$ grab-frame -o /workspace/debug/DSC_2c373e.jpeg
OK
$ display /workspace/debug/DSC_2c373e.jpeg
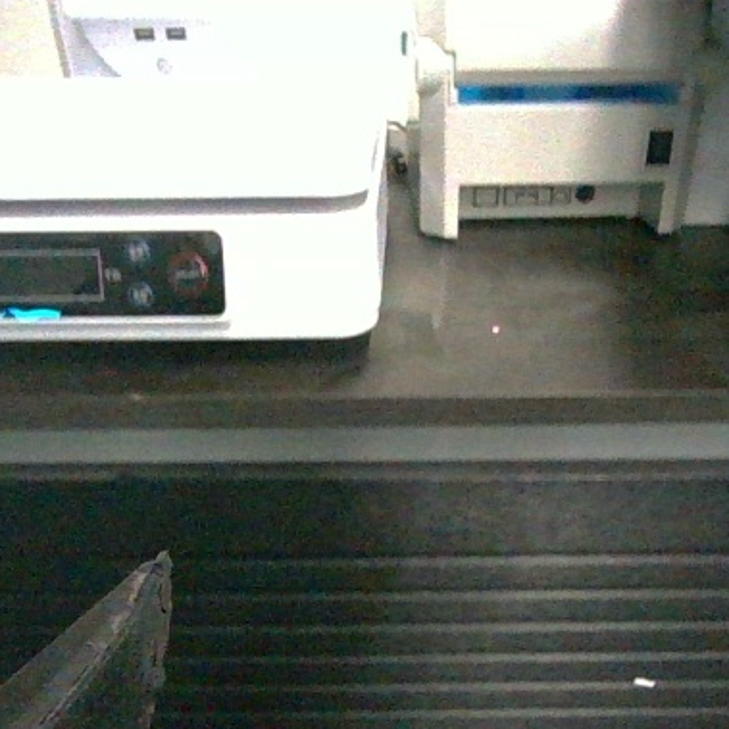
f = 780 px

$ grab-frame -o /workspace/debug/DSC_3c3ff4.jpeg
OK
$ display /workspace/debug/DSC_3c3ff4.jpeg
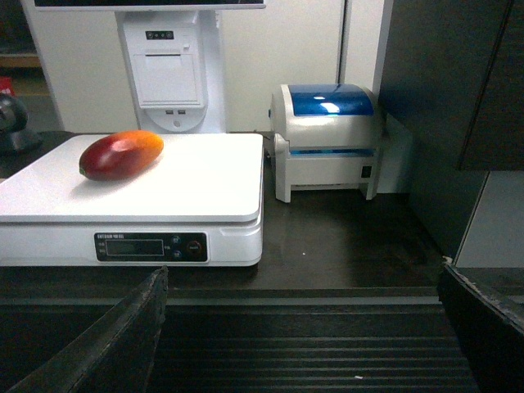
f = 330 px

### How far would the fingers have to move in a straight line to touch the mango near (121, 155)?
around 37.9 cm

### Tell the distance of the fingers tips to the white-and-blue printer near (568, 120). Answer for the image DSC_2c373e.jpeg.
around 42.4 cm

